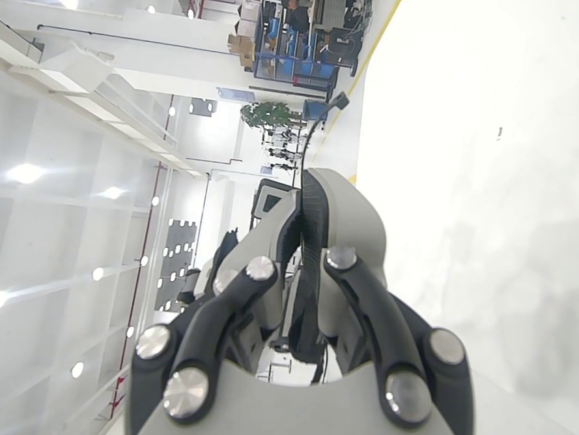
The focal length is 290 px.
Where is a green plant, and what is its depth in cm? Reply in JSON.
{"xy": [258, 115], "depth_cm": 588.8}
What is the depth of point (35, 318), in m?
4.756
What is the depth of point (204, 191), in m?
7.581
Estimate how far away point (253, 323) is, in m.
0.081
